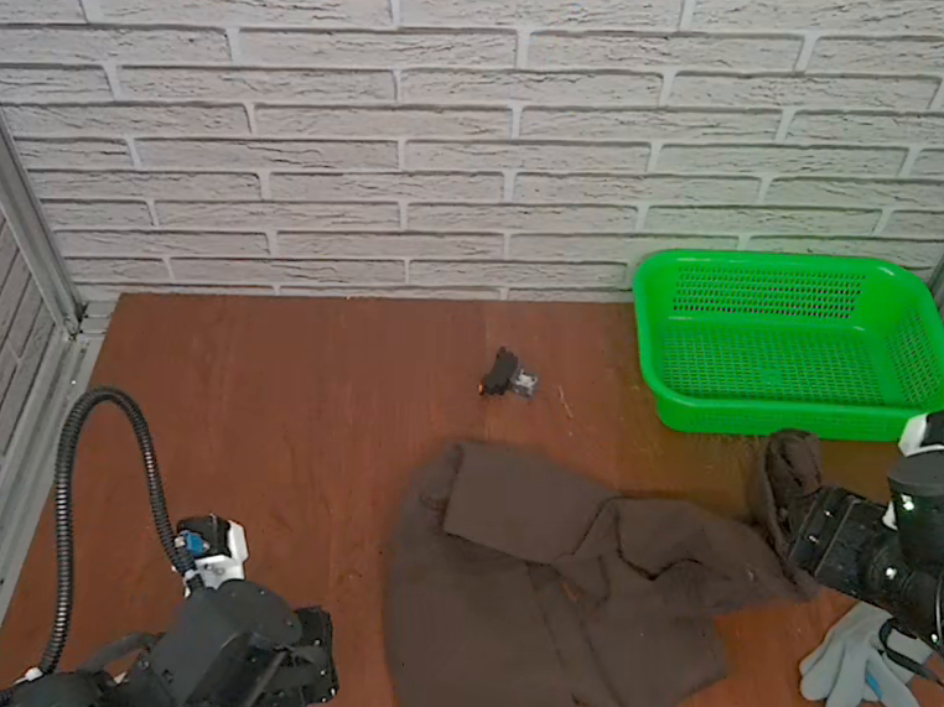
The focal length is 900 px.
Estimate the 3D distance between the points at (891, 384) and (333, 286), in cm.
75.6
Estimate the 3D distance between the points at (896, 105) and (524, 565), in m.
0.689
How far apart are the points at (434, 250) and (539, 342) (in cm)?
18.9
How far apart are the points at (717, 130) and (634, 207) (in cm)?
14.1
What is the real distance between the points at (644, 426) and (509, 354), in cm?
19.9
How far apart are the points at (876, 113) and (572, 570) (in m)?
0.651
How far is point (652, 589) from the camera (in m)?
0.931
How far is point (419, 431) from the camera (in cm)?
111.4
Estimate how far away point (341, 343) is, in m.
1.217
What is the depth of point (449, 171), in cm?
111.7
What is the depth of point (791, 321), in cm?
124.2
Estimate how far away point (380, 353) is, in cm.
119.4
